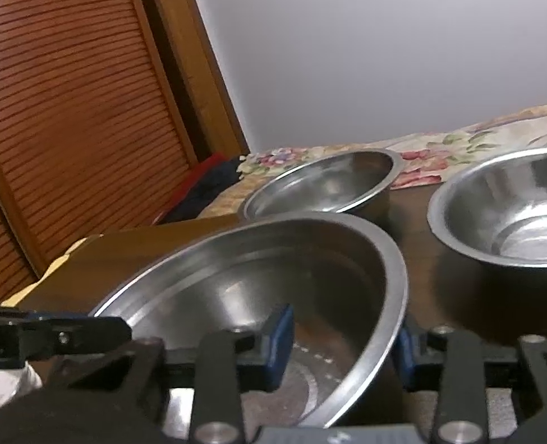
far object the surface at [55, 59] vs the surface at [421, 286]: the surface at [55, 59]
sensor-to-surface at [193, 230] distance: 45.1 cm
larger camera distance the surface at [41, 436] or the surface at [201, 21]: the surface at [201, 21]
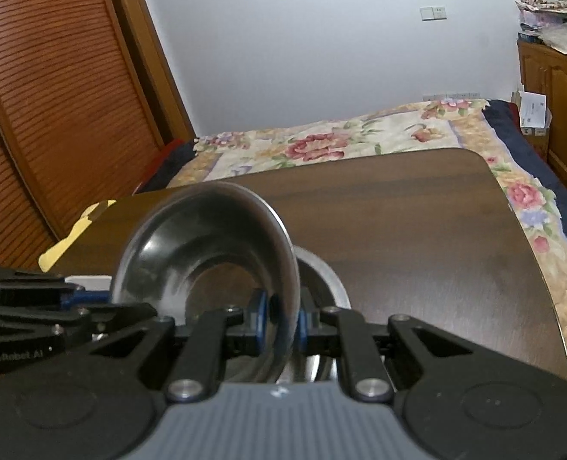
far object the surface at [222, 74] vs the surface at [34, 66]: the surface at [222, 74]
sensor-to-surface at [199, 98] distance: 225.2 cm
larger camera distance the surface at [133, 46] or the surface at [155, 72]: the surface at [155, 72]
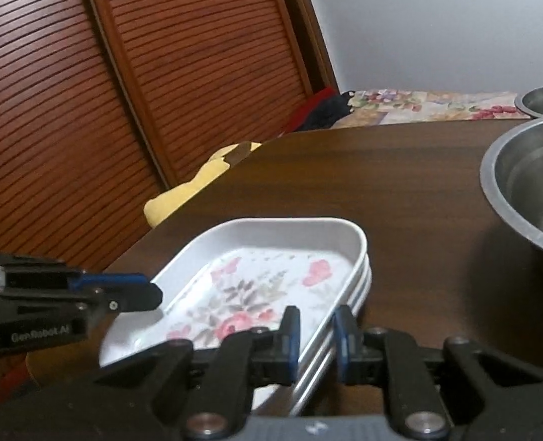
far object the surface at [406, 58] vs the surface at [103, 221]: the surface at [406, 58]
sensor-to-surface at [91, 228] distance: 85.0 cm
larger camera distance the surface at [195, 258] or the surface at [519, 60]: the surface at [519, 60]
